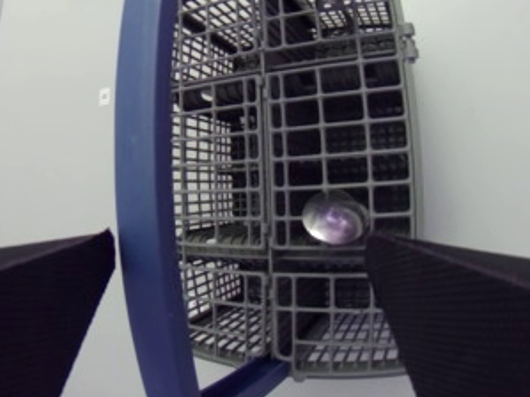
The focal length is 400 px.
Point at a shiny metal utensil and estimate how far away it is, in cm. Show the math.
Position in the image: (335, 217)
Edge pixels: (303, 217), (367, 217)
Span in pixels = 367 - 303 = 64 px
Actual span ≈ 2.9 cm
Distance from the camera = focal length * actual span / span in pixels = 400 * 2.9 / 64 = 18.1 cm
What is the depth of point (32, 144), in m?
0.469
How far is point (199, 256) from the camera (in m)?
0.213
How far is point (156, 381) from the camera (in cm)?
10.9
